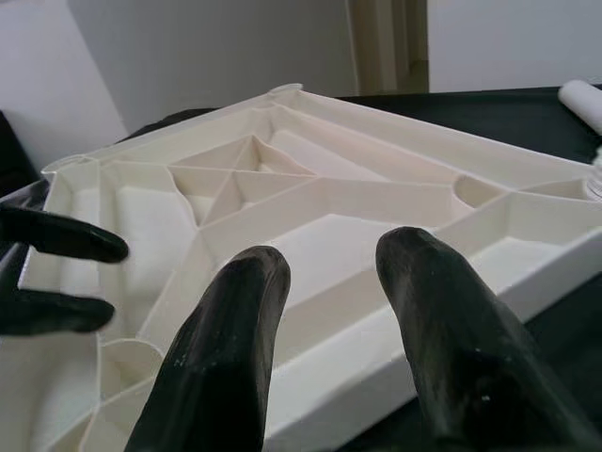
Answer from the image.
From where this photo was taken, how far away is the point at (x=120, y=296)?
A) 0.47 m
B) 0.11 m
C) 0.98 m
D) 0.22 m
D
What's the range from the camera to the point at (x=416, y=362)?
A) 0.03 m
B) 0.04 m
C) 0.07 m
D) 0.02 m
C
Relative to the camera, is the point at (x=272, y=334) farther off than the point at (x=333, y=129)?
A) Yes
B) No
B
